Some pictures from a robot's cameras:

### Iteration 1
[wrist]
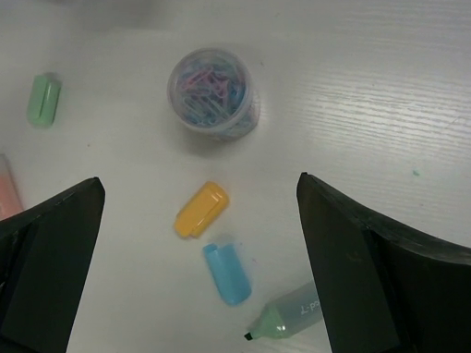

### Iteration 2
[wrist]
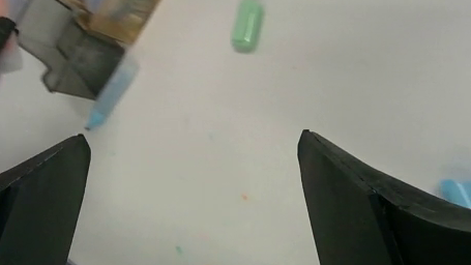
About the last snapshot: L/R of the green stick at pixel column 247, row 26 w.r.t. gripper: Right
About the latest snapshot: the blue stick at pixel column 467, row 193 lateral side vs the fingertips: Right
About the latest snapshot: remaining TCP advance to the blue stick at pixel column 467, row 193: 1.0 inches
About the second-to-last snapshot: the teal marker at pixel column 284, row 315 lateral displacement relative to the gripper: Right: 2.2 inches
